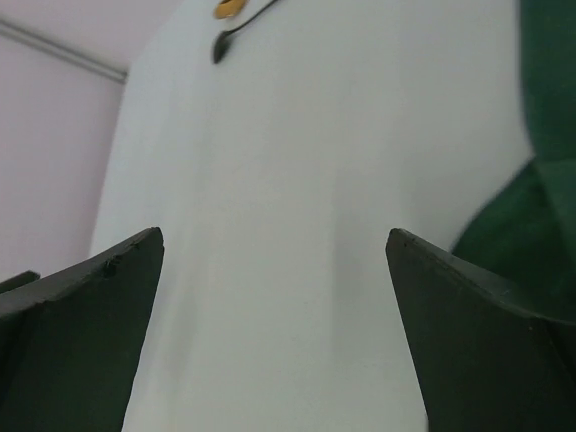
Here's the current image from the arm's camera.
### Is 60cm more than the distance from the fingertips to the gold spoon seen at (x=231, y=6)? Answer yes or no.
Yes

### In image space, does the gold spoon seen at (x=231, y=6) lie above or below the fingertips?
Above

